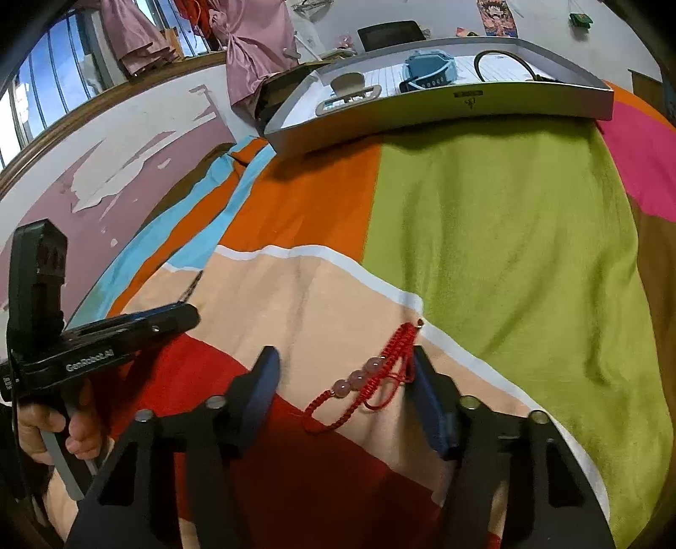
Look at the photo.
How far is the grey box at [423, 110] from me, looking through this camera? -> 15.8 cm
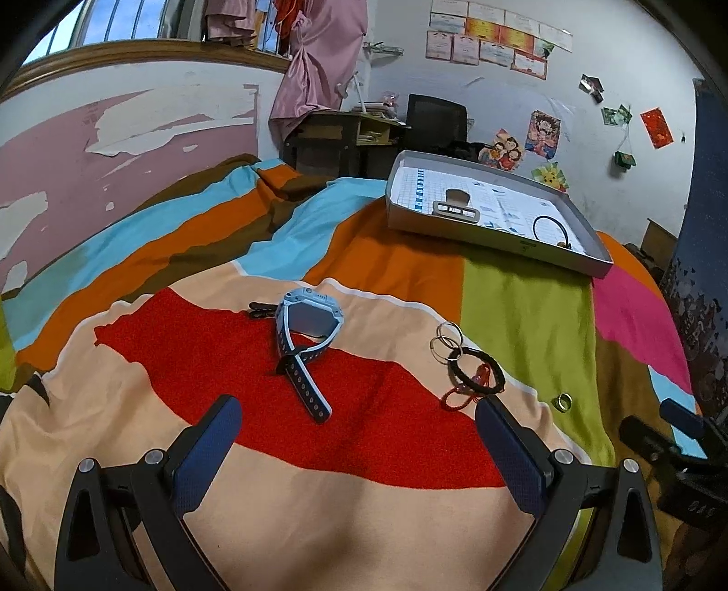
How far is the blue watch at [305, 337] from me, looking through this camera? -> 23.8 cm
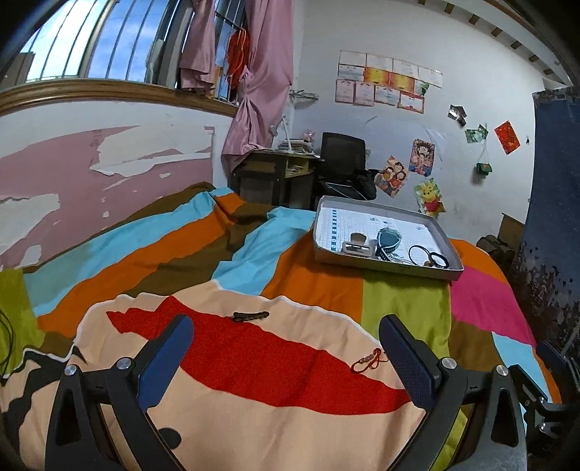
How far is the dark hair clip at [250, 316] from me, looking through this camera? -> 32.7 cm
